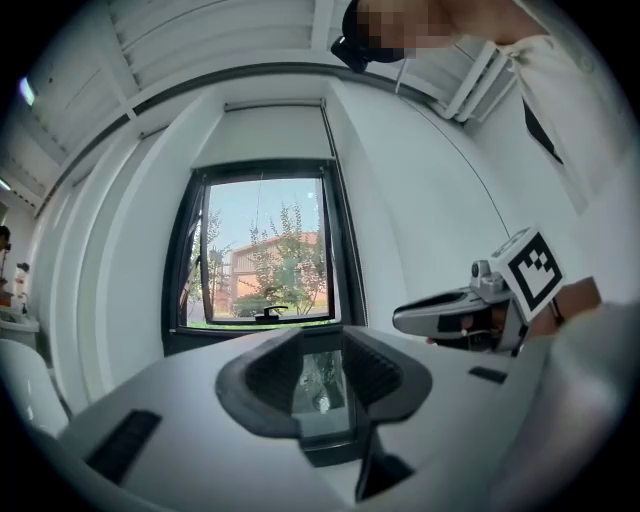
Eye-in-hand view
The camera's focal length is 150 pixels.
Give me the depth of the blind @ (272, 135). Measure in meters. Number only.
0.685
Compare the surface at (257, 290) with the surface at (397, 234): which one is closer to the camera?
surface at (397, 234)
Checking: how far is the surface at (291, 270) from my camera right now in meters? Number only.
0.736
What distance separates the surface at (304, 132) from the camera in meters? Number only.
0.722
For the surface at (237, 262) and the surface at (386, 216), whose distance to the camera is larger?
surface at (237, 262)
